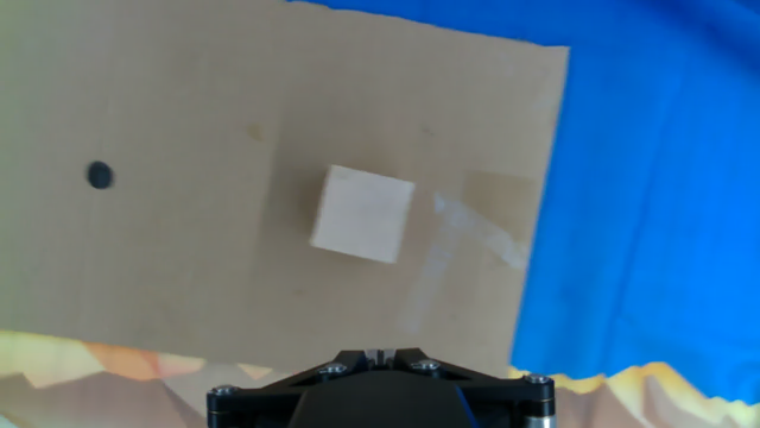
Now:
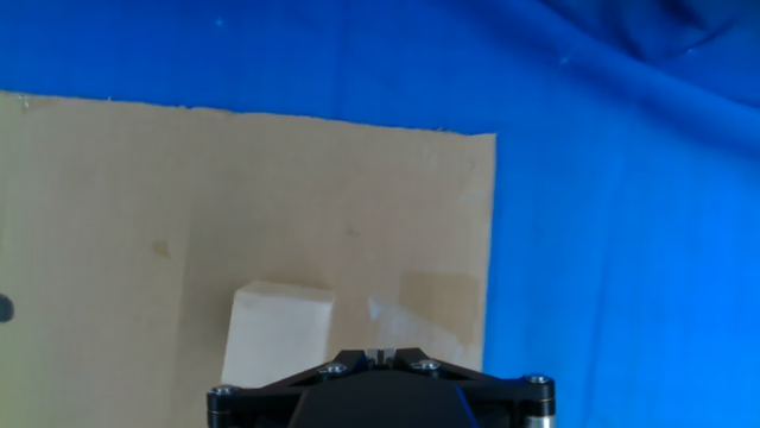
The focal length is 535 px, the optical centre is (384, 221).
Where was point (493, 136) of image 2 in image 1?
[566, 49]
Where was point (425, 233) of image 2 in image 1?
[493, 137]
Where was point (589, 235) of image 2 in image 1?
[643, 153]
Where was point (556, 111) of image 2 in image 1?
[626, 33]
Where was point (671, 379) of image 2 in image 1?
[701, 292]
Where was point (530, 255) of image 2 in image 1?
[586, 166]
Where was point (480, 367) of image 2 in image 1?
[530, 264]
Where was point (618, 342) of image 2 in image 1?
[657, 254]
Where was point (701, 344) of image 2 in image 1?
[732, 262]
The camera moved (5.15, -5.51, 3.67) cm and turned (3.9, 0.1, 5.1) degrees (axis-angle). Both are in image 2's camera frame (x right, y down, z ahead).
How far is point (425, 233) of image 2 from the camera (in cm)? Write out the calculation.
Match in image 1: (493, 137)
Lens distortion: small
Without the rotation = (493, 137) rotated by (-3.9, -0.1, -5.1) degrees = (485, 165)
Parallax in y = 165 - 233 = -68 px
Pixels from centre = 165 - 221 = -56 px
Depth = (focal length · move down - pixels from centre · move ahead) / parallax = (535 · (-5.51) - (-56) · 3.67) / (-68) = (-2947.85 - (-205.52)) / (-68) = -2742.33 / (-68) = 40.3 cm
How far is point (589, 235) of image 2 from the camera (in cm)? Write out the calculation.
Match in image 1: (643, 153)
Lens distortion: small
Without the rotation = (643, 153) rotated by (-3.9, -0.1, -5.1) degrees = (634, 167)
Parallax in y = 167 - 235 = -68 px
Pixels from centre = 167 - 221 = -54 px
Depth = (focal length · move down - pixels from centre · move ahead) / parallax = (535 · (-5.51) - (-54) · 3.67) / (-68) = (-2947.85 - (-198.18)) / (-68) = -2749.67 / (-68) = 40.4 cm
